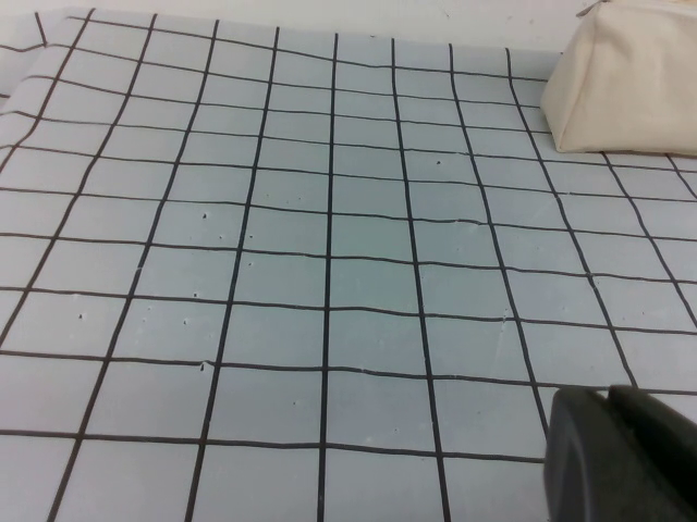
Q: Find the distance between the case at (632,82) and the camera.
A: Looks like 57.4 cm.
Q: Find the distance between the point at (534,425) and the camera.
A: Looks like 37.0 cm.
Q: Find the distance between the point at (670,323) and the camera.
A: Looks like 44.5 cm.
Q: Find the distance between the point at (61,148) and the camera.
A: Looks like 50.5 cm.
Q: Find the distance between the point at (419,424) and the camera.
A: Looks like 36.4 cm.
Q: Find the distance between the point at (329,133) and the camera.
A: Looks like 56.6 cm.
